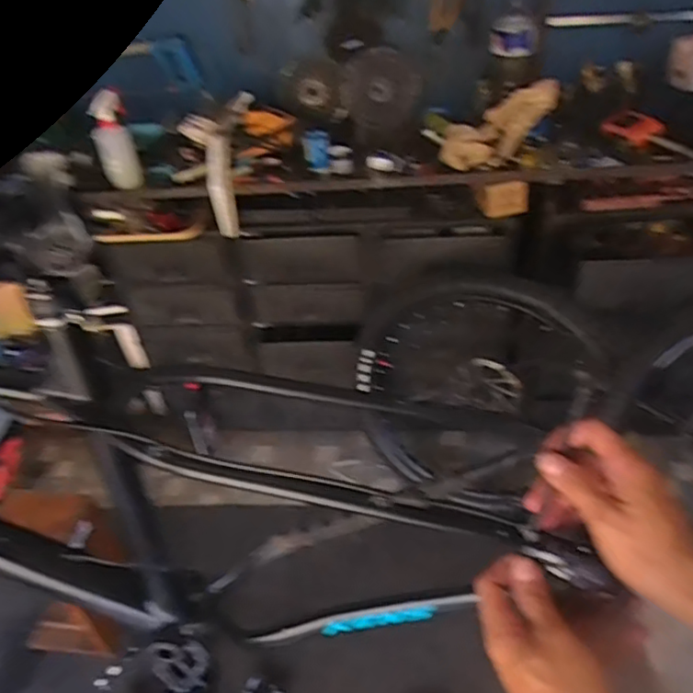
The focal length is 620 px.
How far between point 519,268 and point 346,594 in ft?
3.470

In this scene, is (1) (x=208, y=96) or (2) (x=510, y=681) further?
(1) (x=208, y=96)

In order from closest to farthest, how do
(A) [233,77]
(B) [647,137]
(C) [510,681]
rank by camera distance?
1. (C) [510,681]
2. (B) [647,137]
3. (A) [233,77]

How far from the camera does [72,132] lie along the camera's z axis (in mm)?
1620

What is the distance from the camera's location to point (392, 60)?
5.172 ft

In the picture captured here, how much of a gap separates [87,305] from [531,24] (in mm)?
1410

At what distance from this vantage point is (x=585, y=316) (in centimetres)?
141.2

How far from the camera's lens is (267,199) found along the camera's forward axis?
1536 mm

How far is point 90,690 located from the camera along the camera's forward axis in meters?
1.487

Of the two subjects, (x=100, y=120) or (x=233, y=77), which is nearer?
(x=100, y=120)

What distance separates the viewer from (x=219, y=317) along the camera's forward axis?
5.712ft

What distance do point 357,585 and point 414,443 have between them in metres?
0.471

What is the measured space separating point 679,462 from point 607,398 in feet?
1.378

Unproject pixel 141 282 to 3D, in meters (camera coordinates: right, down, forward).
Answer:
(-0.550, -0.171, 1.651)

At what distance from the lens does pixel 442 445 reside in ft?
5.648

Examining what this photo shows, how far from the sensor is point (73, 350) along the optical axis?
0.506 m

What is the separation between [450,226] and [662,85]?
59.8 centimetres

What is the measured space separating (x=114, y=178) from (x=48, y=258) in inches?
49.42

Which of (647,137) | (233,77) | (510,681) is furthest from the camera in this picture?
(233,77)

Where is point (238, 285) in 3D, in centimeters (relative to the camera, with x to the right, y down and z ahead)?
(-29.3, -16.6, 167.4)

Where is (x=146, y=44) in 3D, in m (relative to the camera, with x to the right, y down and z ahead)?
(-0.522, -0.788, 1.610)

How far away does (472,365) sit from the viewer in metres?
1.615

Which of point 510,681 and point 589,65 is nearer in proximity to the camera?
point 510,681
